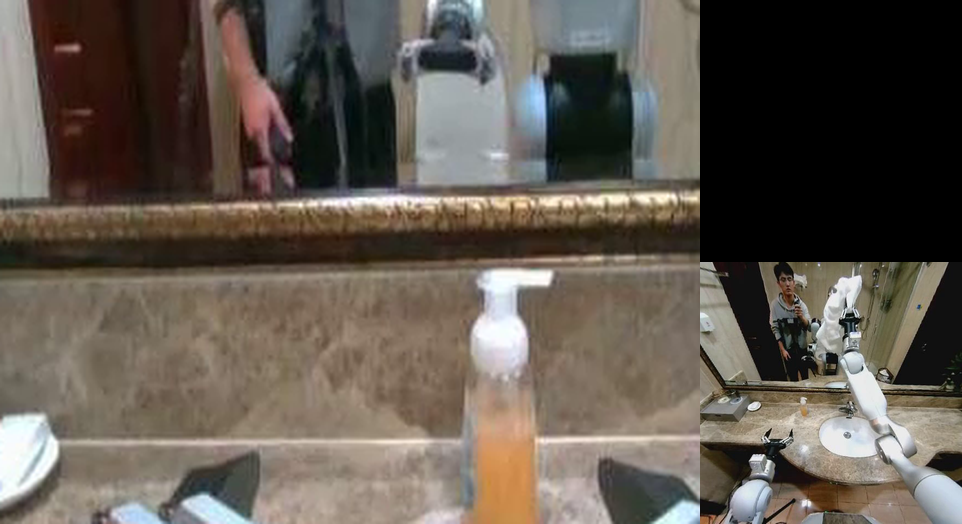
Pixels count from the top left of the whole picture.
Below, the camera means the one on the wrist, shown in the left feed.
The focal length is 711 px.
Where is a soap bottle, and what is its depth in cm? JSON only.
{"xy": [500, 420], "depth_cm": 41.4}
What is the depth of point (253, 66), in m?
1.142
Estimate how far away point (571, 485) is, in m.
0.473
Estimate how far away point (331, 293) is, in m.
0.508
